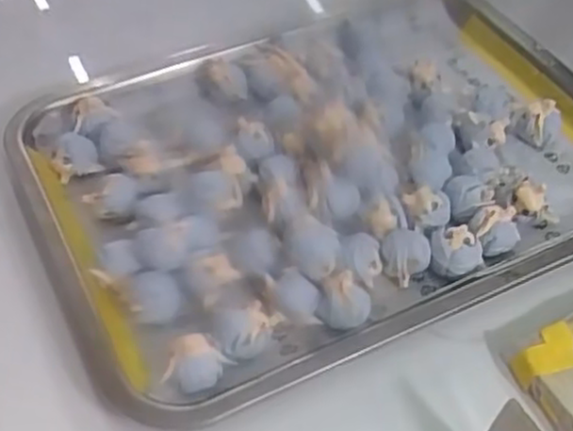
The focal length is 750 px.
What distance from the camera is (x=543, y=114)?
475 millimetres

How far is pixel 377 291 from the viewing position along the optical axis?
0.411 meters

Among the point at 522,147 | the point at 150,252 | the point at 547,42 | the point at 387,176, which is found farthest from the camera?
the point at 547,42

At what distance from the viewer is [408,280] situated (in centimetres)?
39.7

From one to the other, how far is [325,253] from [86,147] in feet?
0.568

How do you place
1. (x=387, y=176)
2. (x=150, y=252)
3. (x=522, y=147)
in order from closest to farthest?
(x=150, y=252) → (x=387, y=176) → (x=522, y=147)

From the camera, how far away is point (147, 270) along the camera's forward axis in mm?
392

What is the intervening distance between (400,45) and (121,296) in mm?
294

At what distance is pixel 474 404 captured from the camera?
364mm

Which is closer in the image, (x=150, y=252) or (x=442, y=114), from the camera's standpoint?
(x=150, y=252)

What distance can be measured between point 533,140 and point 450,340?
16.6cm

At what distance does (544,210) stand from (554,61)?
16.5 cm

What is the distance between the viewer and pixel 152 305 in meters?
0.381

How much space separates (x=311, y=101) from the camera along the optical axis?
0.477m

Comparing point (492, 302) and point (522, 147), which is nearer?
point (492, 302)

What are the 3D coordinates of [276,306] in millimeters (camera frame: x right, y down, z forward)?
(-5, 46, 379)

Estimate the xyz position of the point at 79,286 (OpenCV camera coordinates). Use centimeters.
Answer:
(-10.9, 3.8, 39.4)

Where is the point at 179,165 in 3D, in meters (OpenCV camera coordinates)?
(-0.064, -0.029, 0.452)

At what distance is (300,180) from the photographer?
0.434 metres

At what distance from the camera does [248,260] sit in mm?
393

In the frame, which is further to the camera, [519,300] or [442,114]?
[442,114]

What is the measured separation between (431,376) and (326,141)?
0.146 m

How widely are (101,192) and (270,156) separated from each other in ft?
0.329
